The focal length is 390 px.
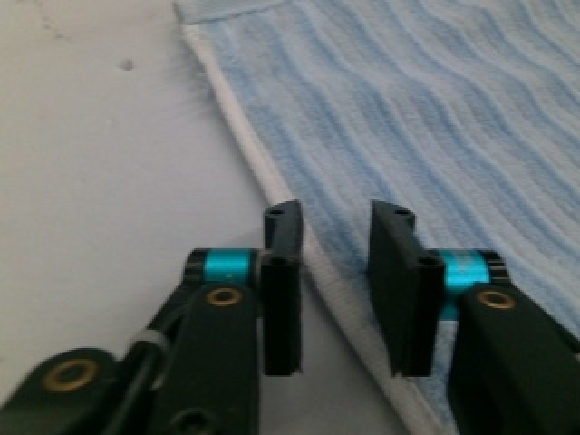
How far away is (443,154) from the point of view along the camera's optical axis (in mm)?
137

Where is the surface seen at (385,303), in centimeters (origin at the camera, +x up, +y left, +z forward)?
(-1.8, -2.0, 8.4)

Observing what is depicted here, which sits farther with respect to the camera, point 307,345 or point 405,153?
point 405,153

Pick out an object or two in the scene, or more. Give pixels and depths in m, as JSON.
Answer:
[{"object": "towel", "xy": [493, 136], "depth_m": 0.143}, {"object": "bare mat", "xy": [49, 164], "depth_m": 0.130}]

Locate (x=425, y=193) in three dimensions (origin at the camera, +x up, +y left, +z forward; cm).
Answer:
(0.8, -4.4, 12.8)

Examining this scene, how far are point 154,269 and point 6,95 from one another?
0.316 ft

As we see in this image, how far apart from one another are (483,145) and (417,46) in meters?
0.06

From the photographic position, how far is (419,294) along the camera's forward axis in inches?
2.73

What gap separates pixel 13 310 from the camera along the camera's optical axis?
4.11 inches

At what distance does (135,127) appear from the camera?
140 mm

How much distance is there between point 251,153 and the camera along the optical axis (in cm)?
13.5

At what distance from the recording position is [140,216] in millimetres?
121

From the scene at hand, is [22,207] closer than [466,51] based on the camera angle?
Yes

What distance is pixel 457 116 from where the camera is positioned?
0.485 ft

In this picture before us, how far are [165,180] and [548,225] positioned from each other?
123 millimetres

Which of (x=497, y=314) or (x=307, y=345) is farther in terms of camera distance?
(x=307, y=345)

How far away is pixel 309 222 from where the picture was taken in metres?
0.10

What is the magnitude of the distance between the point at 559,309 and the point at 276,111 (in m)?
0.11
